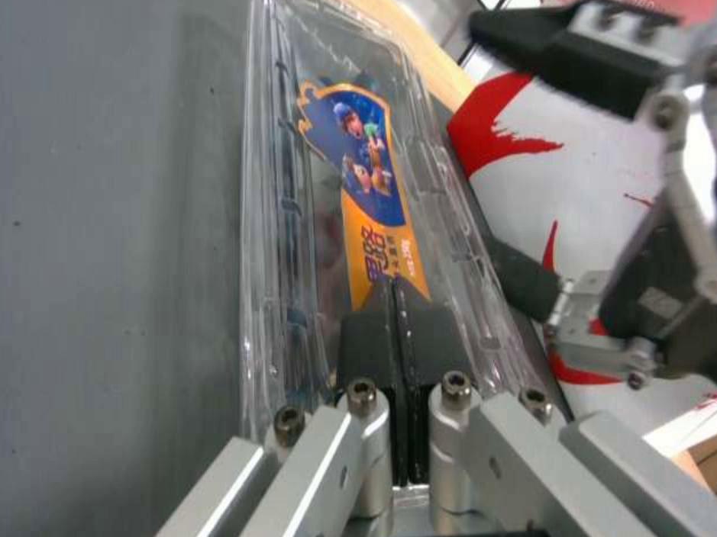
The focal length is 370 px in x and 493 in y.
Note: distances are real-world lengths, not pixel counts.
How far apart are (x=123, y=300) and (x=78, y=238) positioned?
0.063ft

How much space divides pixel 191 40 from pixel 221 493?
0.583 feet

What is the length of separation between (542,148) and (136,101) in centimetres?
29.4

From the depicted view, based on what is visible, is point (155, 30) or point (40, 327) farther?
point (155, 30)

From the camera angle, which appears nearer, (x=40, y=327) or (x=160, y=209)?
(x=40, y=327)

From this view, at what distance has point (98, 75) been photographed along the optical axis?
0.142 metres

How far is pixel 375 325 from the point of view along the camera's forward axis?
0.124 metres

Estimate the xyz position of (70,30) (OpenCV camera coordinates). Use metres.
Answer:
(-0.112, -0.070, 0.143)

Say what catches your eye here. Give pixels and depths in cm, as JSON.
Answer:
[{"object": "lid", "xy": [360, 222], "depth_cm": 17.6}]

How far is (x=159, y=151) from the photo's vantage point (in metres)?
0.145

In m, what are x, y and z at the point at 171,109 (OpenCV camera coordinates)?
(-0.080, -0.051, 0.159)

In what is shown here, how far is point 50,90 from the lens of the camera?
0.413 ft

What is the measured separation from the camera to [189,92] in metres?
0.171

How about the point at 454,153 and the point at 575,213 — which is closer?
the point at 575,213

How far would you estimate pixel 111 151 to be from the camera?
130 millimetres

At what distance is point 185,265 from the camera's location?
0.130m

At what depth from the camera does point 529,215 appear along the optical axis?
1.025 feet
